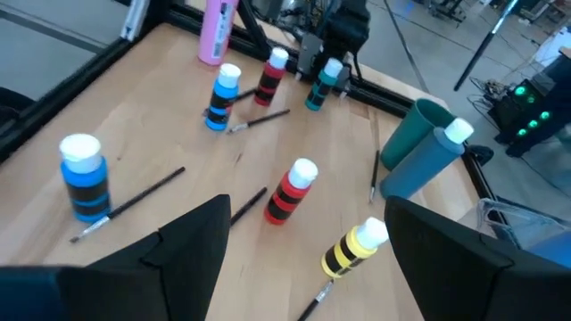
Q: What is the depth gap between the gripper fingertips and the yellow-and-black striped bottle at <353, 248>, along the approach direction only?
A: 0.157 m
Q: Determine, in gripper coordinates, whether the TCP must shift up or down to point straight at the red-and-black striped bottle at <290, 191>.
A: down
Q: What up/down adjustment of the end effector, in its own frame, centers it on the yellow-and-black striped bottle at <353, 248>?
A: 0.141 m down
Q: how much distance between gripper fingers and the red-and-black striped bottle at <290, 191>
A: 0.216 m
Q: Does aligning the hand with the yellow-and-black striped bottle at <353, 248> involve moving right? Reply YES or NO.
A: YES
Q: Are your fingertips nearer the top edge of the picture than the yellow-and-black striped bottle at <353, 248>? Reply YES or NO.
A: YES
